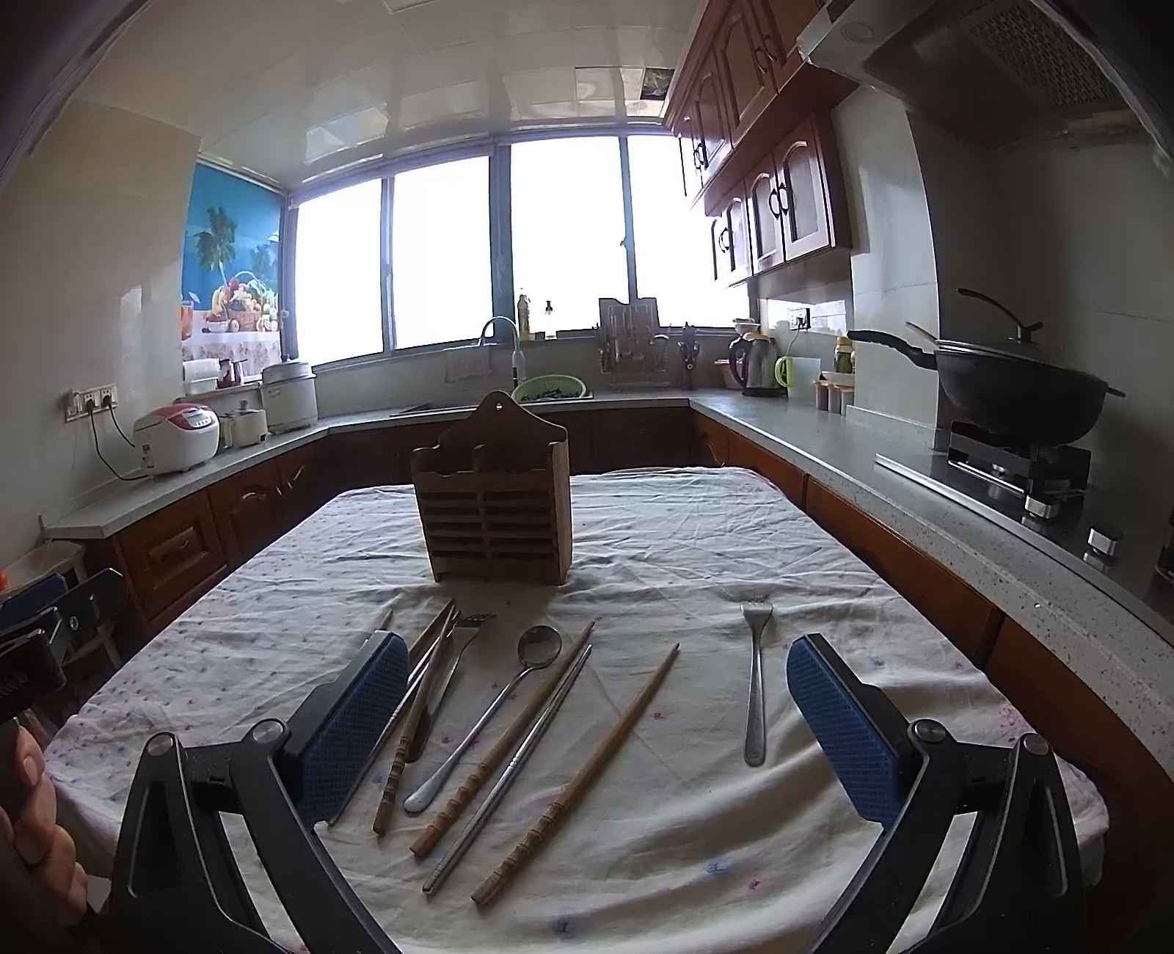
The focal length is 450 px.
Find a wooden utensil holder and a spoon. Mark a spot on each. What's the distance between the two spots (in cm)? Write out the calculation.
Wooden utensil holder: pixel (495, 478), depth ≈ 41.1 cm
Spoon: pixel (540, 643), depth ≈ 32.1 cm
Offset across the image ≈ 13.6 cm
Depth offset = 41.1 − 32.1 = 9.0 cm
Straight-line distance = √(offset across the image² + depth offset²) = √(13.6² + 9.0²) = 16.3 cm
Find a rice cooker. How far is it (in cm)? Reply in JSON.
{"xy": [287, 385], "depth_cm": 154.6}
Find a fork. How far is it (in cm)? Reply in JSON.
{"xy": [756, 614], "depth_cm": 34.6}
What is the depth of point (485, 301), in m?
2.159
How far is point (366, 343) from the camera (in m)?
2.188
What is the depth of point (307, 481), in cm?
143.8
